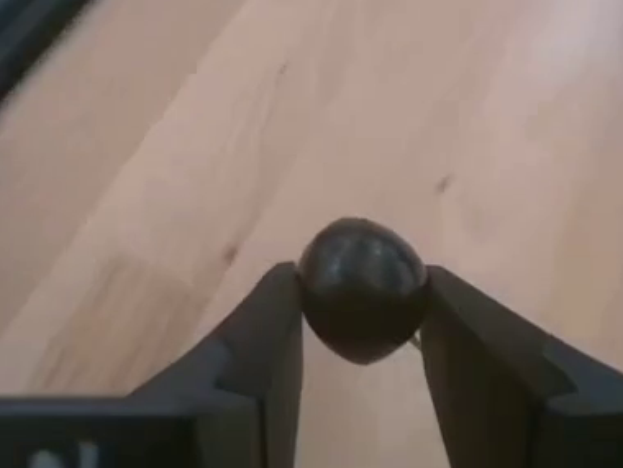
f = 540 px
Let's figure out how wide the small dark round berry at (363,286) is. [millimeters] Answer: 24 millimeters
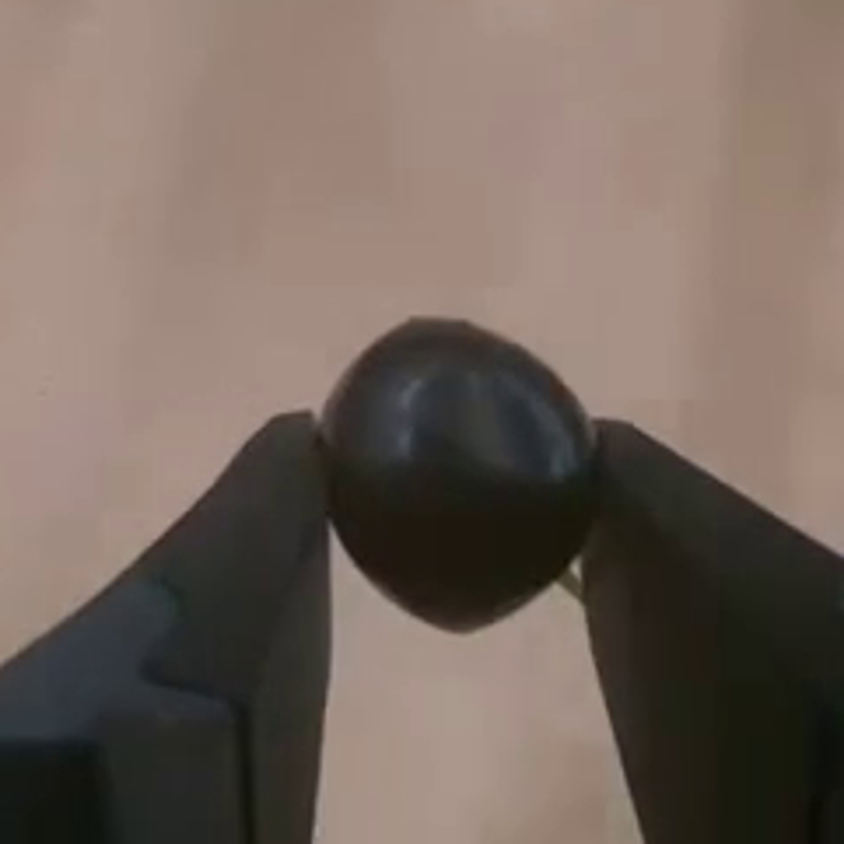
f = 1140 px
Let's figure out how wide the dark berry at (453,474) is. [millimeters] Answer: 25 millimeters
